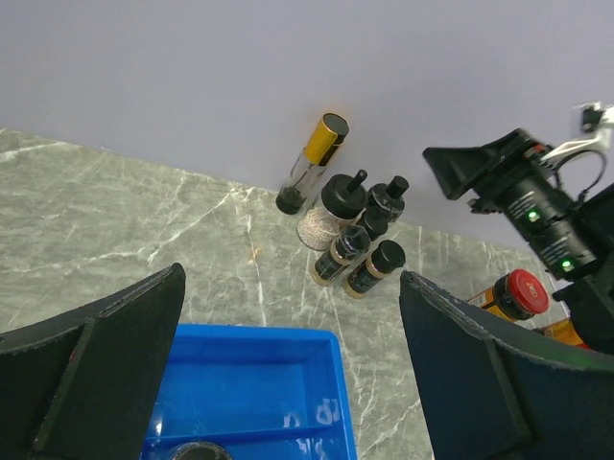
[request] hmm, the blue tray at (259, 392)... left of my hand or right?
[reply] left
[request] from the fingertips, is the black-capped bottle at (350, 244) under 17 inches away
[reply] yes
[request] Looking down the gripper's axis, how far ahead of the tips is the blue tray (inches)?
[reply] 1.9 inches
